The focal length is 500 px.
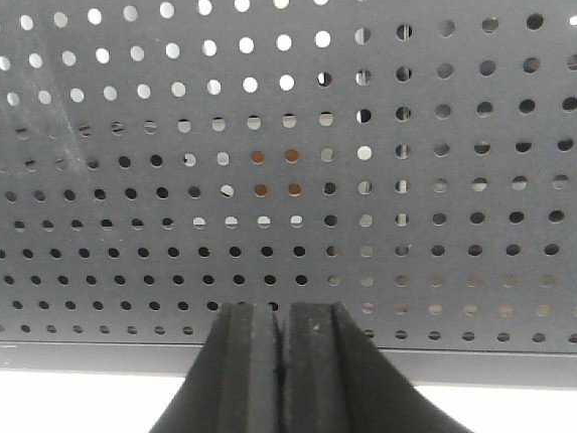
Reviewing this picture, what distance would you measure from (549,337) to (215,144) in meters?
0.167

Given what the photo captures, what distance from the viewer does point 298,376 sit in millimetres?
81

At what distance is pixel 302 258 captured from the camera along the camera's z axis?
0.722 ft

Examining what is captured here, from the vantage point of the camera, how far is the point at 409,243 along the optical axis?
0.217 m

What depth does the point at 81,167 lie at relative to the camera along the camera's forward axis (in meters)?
0.223

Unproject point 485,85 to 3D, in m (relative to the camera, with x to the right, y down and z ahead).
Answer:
(0.074, -0.049, 0.187)

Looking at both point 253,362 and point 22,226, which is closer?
point 253,362

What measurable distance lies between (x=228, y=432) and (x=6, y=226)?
219 millimetres

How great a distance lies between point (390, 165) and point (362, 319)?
70mm

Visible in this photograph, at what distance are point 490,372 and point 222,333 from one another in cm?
18.0

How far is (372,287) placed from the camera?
221 mm

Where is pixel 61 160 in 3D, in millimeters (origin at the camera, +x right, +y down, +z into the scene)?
(-101, -25, 222)

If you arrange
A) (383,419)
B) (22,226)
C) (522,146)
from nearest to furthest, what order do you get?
(383,419) < (522,146) < (22,226)

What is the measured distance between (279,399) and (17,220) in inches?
8.24

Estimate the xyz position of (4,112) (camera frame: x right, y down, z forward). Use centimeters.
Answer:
(-12.3, -4.5, 21.5)

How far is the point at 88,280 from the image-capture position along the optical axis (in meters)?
0.251

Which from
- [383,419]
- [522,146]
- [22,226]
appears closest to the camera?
[383,419]

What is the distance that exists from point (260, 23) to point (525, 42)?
0.096m

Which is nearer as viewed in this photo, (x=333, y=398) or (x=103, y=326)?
(x=333, y=398)

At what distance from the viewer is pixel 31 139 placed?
0.217m

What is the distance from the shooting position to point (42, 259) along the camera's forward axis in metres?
0.247

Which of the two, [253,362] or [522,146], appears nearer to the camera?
[253,362]

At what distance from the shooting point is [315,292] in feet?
0.726
